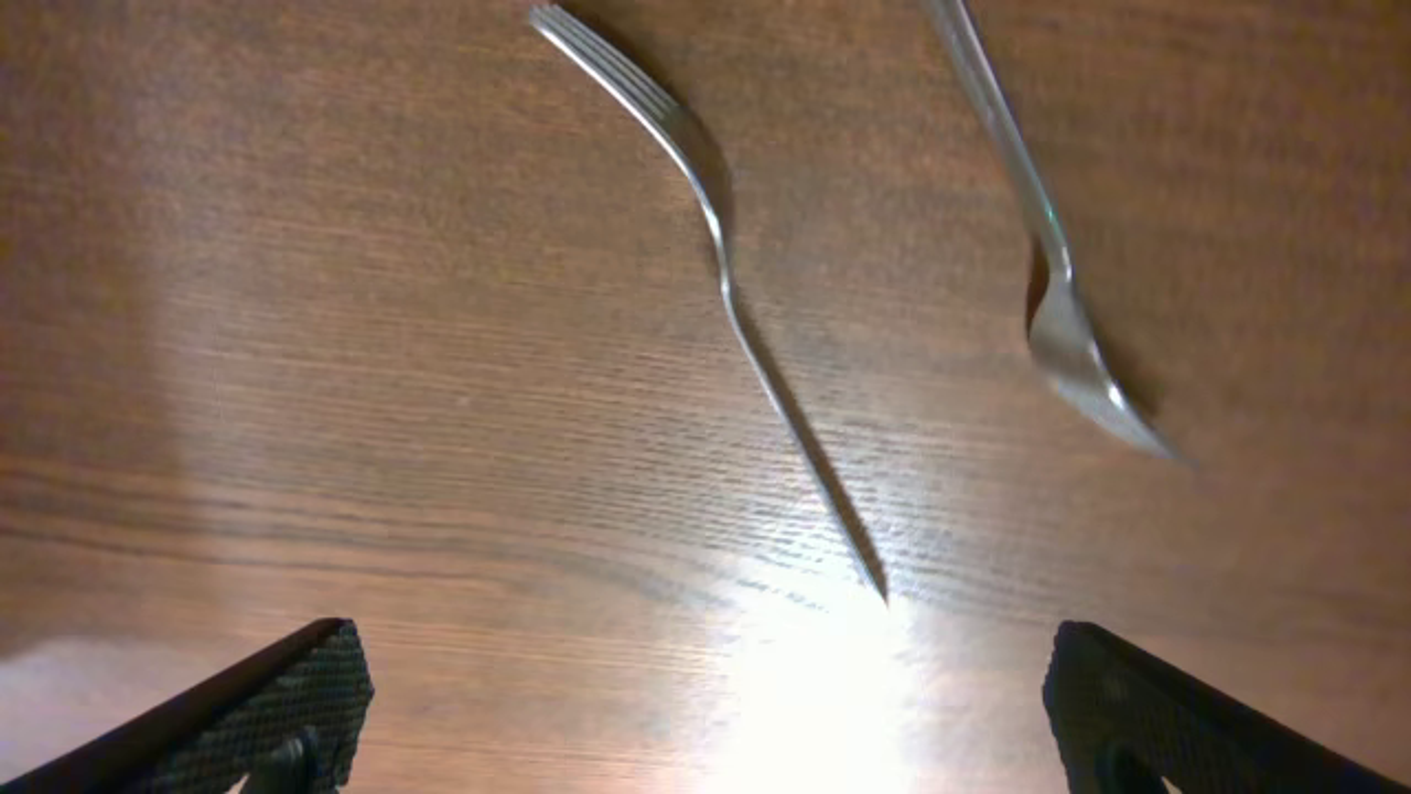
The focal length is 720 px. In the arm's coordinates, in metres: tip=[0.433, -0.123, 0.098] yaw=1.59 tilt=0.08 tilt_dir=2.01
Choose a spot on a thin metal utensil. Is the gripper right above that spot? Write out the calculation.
Thin metal utensil: at (649, 102)
Where the gripper would land: (673, 373)
Error right in the picture ≈ -0.005 m
Error up in the picture ≈ 0.067 m
Picture right, in the arm's axes = (cos(yaw), sin(yaw)) = (cos(1.59), sin(1.59)) = (-0.019, 1.000)
Picture up, in the arm's axes = (-sin(yaw), cos(yaw)) = (-1.000, -0.019)
Move = error right * picture right + error up * picture up = -0.005 * (-0.019, 1.000) + 0.067 * (-1.000, -0.019) = (-0.067, -0.006) m
New position = tip + move = (0.433, -0.123) + (-0.067, -0.006) = (0.366, -0.129) m
Distance to move = sqrt((-0.067)^2 + (-0.006)^2) = 0.067 m
Lined up (within 0.02 m)? 0.067 >= 0.02, so no
